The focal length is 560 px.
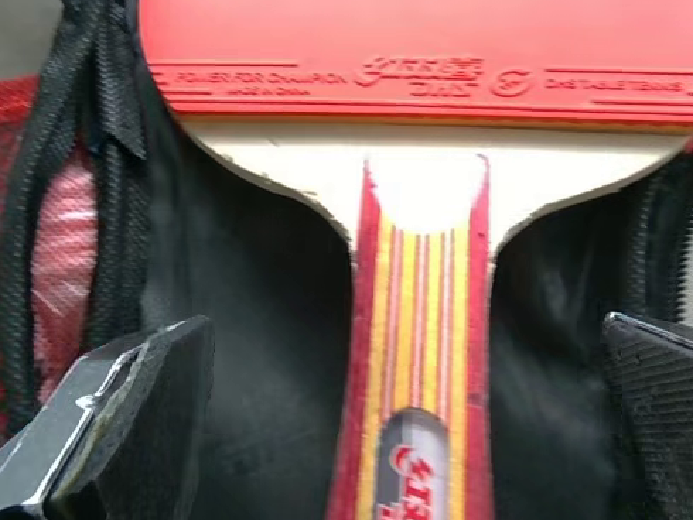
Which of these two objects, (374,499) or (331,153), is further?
(331,153)

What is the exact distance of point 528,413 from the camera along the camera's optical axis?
0.371 feet

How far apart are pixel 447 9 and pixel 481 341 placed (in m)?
0.075

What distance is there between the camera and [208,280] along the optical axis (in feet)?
0.420

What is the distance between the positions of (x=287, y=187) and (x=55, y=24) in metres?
0.094

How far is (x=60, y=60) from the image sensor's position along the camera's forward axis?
13.5cm

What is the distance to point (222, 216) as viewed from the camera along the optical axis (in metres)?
0.132

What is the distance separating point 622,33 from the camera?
12.2 cm

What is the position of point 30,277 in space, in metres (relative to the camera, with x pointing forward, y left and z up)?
(0.122, 0.070, -0.004)

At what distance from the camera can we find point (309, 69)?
12.5cm

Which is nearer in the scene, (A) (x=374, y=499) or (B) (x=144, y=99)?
(A) (x=374, y=499)

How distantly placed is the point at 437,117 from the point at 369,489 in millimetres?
75

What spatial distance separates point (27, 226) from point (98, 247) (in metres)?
0.017

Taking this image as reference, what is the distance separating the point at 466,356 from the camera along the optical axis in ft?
0.312

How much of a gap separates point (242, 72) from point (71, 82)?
42 mm

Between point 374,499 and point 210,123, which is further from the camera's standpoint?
point 210,123

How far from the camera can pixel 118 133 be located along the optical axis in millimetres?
130

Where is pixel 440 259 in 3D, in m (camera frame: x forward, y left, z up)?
(0.103, -0.017, 0.000)

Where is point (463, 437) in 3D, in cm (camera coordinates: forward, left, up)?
(9.0, -1.9, -2.9)

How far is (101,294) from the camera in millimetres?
122

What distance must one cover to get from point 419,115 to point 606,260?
0.052 metres
